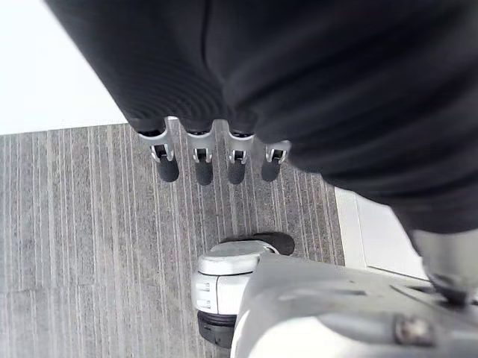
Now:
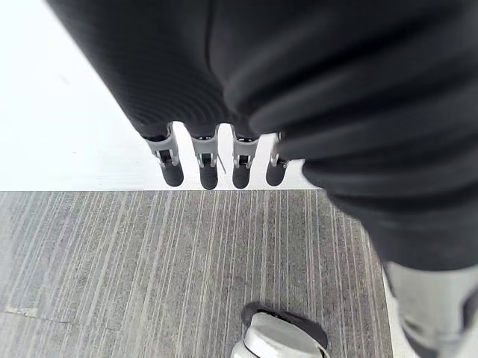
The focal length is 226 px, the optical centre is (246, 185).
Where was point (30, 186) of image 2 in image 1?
out of view
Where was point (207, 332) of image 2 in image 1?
[187, 264]
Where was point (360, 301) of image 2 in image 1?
[316, 212]
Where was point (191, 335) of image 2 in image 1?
[173, 270]
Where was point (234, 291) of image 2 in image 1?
[207, 224]
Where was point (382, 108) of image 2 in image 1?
on the gripper
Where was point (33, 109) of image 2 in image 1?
out of view
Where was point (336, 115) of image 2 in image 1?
on the gripper
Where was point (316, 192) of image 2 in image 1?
hidden
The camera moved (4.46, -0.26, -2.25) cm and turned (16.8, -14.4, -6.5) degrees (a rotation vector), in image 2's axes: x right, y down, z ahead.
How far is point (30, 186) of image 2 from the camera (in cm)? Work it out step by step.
Same point in image 1: out of view, so can't triangulate
Depth by eye ≈ 71.1 cm
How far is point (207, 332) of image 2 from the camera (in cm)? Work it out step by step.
Same point in image 1: (187, 264)
Lens distortion: small
Without the rotation = (187, 264) rotated by (-16.8, 14.4, 6.5) degrees = (227, 339)
Disparity in x = 227 − 207 = 20 px
Pixels from centre = 227 − 246 = -19 px
Depth = (focal length × move right − pixels from centre × move ahead) / disparity = (226 × 4.46 − (-19) × (-2.25)) / 20 = (1007.96 − 42.75) / 20 = 965.21 / 20 = 48.3 cm
